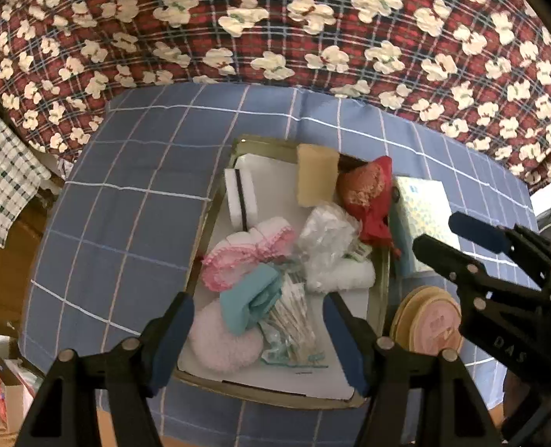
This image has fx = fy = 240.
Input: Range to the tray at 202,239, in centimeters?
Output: 23.3 centimeters
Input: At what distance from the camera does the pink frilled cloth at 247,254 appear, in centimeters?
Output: 22.0 centimeters
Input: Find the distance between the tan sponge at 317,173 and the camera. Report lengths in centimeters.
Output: 23.8 centimeters
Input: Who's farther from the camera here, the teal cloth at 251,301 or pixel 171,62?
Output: Pixel 171,62
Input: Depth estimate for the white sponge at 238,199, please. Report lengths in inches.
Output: 9.0 inches
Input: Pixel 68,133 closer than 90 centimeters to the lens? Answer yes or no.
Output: Yes
